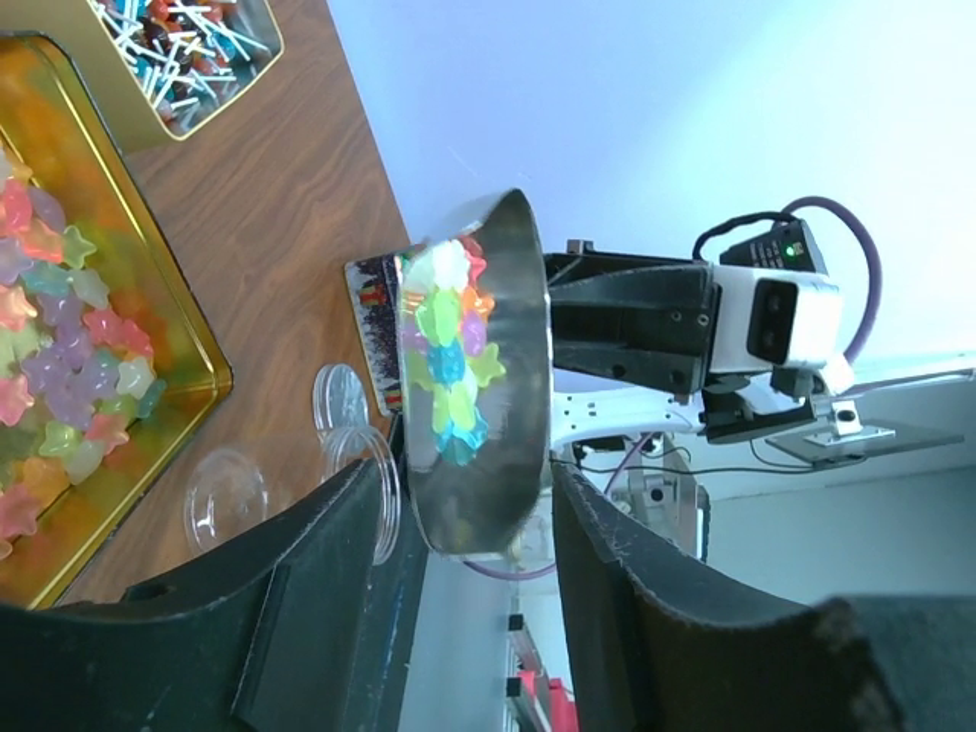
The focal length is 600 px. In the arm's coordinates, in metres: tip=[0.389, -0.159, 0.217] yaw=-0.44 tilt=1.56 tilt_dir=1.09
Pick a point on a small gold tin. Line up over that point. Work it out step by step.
Small gold tin: pixel (52, 125)
Where the gripper would land: (465, 468)
Offset right in the image ≈ -0.053 m
Offset up in the image ≈ 0.165 m
Image right, in the arm's axes = (cos(yaw), sin(yaw)) = (cos(-0.44), sin(-0.44)) = (0.905, -0.426)
Image up, in the arm's axes = (-sin(yaw), cos(yaw)) = (0.426, 0.905)
Move = offset right · image right + offset up · image up = -0.053 · (0.905, -0.426) + 0.165 · (0.426, 0.905) = (0.022, 0.172) m
Goal = tip + move = (0.389, -0.159) + (0.022, 0.172) = (0.411, 0.013) m
Length of the move = √(0.022² + 0.172²) = 0.173 m
Already lined up (within 0.02 m)? 0.173 ≥ 0.02, so no
